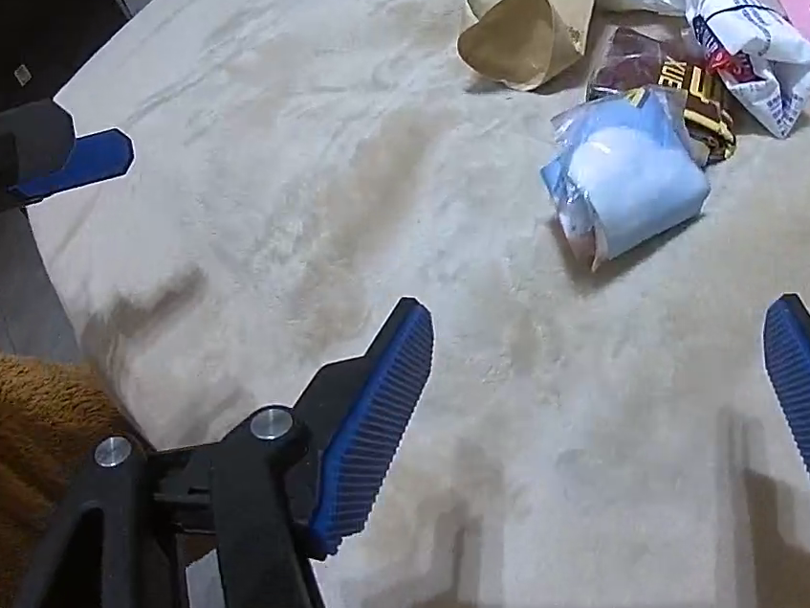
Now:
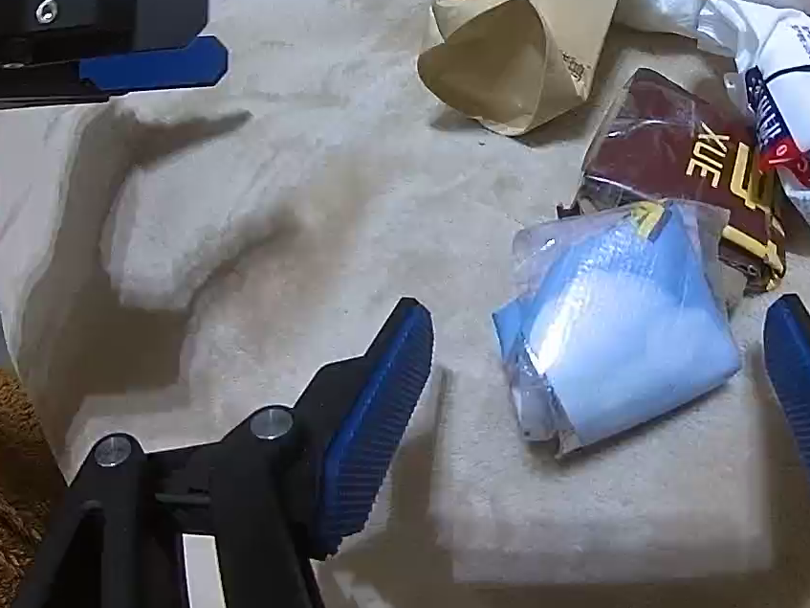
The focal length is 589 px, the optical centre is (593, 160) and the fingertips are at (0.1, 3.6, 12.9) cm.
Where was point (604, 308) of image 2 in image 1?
[615, 147]
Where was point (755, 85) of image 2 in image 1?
[700, 26]
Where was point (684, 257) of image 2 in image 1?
[661, 115]
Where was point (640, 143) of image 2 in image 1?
[625, 68]
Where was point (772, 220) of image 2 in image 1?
[722, 110]
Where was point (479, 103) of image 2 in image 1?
[504, 69]
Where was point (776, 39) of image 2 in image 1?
out of view
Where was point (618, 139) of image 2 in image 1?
[609, 68]
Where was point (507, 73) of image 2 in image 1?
[524, 43]
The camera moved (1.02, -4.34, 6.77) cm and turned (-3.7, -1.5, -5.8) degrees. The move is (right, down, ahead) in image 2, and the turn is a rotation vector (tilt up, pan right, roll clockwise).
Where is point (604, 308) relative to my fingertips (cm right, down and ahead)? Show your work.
Match in image 1: (615, 147)
Lens distortion: small
Corrected for the turn = (615, 147) rotated by (3.7, 1.5, 5.8) degrees = (634, 112)
Shift in y = 112 − 308 = -196 px
Pixels from centre = 112 − 160 = -48 px
Depth = (focal length × move down − pixels from centre × move ahead) ÷ shift = (589 × (-4.34) − (-48) × 6.77) ÷ (-196) = (-2556.26 − (-324.96)) ÷ (-196) = -2231.3 ÷ (-196) = 11.4 cm
Right of the camera = (x − centre x) × depth ÷ focal length = (604 − 593) × 11.4 ÷ 589 = 0.2 cm
Down from the camera = (y − centre y) × depth ÷ focal length = (308 − 160) × 11.4 ÷ 589 = 2.9 cm
From the fingertips = (right, down, depth) − fingertips = (0.2, 2.9, 11.4) − (0.1, 3.6, 12.9) = (0.1, -0.7, -1.5) cm
Between the fingers? maybe
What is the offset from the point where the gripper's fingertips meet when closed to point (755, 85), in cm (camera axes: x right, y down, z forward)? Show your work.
Match in image 1: (700, 26)
Lens distortion: small
Corrected for the turn = (700, 26) rotated by (3.7, 1.5, 5.8) degrees = (733, -3)
Shift in y = -3 − 85 = -88 px
Pixels from centre = -3 − 160 = -163 px
Depth = (focal length × move down − pixels from centre × move ahead) ÷ shift = (589 × (-4.34) − (-163) × 6.77) ÷ (-88) = (-2556.26 − (-1103.51)) ÷ (-88) = -1452.75 ÷ (-88) = 16.5 cm
Right of the camera ≈ 4.7 cm
Down from the camera ≈ -2.2 cm
From the fingertips = (right, down, depth) − fingertips = (4.7, -2.2, 16.5) − (0.1, 3.6, 12.9) = (4.6, -5.8, 3.6) cm
Between the fingers? no
